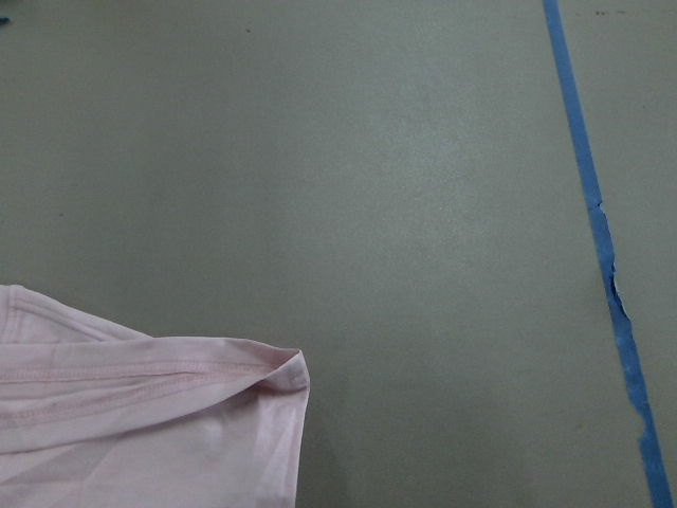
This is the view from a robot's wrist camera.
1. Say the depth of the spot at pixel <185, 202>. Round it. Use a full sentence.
The estimated depth of the spot at pixel <185, 202> from the camera is 0.30 metres.
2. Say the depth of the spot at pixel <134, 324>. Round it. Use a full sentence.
The estimated depth of the spot at pixel <134, 324> from the camera is 0.28 metres.
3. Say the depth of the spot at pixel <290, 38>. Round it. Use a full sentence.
The estimated depth of the spot at pixel <290, 38> from the camera is 0.34 metres.
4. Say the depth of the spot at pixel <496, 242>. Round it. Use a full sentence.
The estimated depth of the spot at pixel <496, 242> from the camera is 0.29 metres.
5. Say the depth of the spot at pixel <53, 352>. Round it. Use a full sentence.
The estimated depth of the spot at pixel <53, 352> from the camera is 0.27 metres.
